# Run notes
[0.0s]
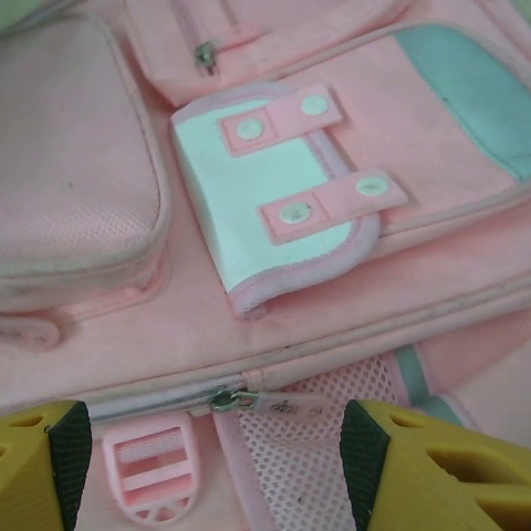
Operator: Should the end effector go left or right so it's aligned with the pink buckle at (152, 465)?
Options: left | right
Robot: left
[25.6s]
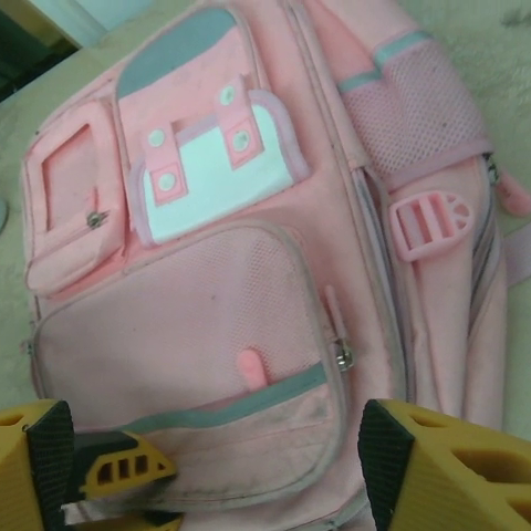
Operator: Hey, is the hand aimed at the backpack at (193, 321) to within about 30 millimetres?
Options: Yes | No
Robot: No
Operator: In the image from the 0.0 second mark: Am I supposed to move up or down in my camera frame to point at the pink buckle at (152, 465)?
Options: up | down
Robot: down
